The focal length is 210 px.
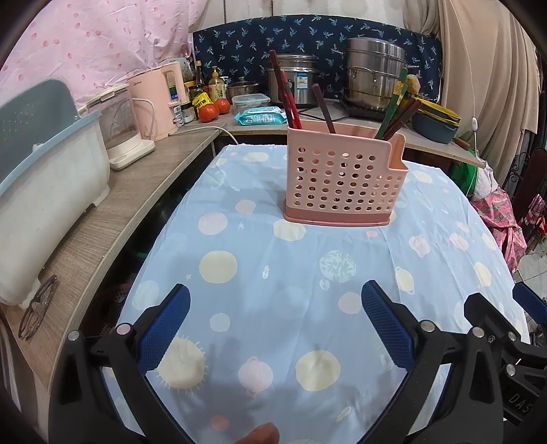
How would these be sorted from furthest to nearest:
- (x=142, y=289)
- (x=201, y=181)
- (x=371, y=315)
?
(x=201, y=181), (x=142, y=289), (x=371, y=315)

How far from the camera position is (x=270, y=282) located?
0.255 metres

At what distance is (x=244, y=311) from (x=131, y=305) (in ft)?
0.529

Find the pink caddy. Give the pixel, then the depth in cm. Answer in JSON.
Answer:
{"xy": [342, 180], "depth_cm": 27.4}

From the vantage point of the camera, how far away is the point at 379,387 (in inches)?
5.80

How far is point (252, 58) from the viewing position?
92.1 centimetres

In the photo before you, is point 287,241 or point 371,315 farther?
point 287,241

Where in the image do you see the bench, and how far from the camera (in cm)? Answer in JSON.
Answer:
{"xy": [259, 260], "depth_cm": 27.9}

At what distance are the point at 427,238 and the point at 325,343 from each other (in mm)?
253

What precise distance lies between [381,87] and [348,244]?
730mm

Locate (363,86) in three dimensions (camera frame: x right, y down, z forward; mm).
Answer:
(359, -541, 662)

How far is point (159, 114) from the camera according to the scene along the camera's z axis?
1.722ft

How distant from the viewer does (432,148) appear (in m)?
0.571

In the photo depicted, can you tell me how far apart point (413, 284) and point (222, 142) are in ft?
2.170

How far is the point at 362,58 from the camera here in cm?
58.0

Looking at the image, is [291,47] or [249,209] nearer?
[249,209]

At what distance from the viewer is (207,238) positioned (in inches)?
12.10

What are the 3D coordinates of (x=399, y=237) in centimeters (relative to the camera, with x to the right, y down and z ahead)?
(20.4, 2.6, 29.9)

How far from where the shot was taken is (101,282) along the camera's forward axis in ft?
0.690
